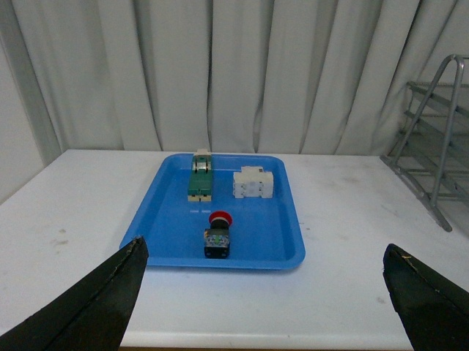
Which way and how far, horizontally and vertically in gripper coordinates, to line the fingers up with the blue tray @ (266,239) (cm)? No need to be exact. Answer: 4 centimeters to the right; 25 centimeters down.
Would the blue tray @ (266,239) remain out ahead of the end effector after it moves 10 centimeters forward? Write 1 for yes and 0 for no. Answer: 1
